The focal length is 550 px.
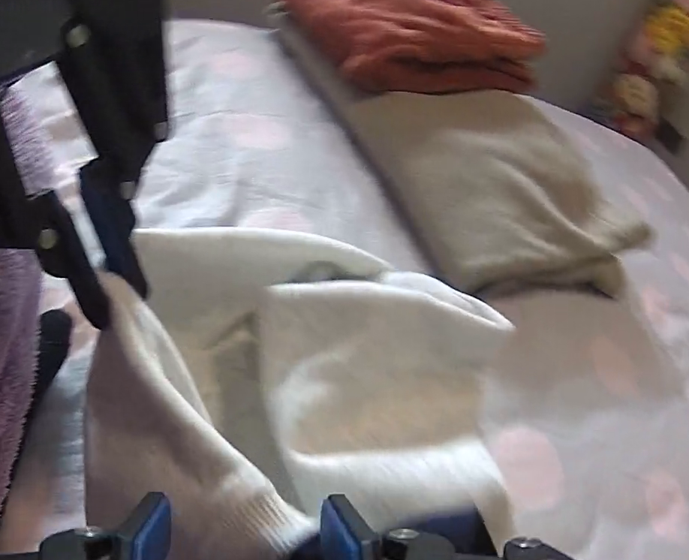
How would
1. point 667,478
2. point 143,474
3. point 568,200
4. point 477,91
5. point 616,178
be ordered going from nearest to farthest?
point 143,474 < point 667,478 < point 568,200 < point 477,91 < point 616,178

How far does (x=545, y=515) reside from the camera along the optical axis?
39.3cm

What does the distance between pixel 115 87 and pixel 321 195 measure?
13.91 inches

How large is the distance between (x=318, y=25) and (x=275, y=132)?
0.178 metres

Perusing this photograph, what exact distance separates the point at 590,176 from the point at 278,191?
399 mm

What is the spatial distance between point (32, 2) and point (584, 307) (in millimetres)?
584

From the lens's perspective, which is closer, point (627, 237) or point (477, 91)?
point (627, 237)

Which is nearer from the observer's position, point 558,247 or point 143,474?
point 143,474

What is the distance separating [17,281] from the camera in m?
0.247

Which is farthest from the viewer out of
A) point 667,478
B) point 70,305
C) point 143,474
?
point 667,478

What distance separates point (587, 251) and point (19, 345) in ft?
1.732

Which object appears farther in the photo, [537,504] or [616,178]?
[616,178]

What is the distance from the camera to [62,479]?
29.7cm

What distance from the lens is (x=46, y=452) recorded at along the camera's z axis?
304 millimetres

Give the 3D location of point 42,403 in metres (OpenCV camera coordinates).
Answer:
(-0.198, 0.078, 0.324)

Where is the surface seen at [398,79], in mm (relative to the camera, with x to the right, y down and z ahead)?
(69, -234, 626)

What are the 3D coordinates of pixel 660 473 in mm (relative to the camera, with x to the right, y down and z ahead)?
(324, 174, 473)

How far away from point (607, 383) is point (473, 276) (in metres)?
0.191

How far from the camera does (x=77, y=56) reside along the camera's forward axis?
0.587 feet

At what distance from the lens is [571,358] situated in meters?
0.525

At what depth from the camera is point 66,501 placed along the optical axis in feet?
0.947

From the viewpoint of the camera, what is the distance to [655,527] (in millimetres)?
427

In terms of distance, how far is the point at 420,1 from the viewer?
0.661 metres
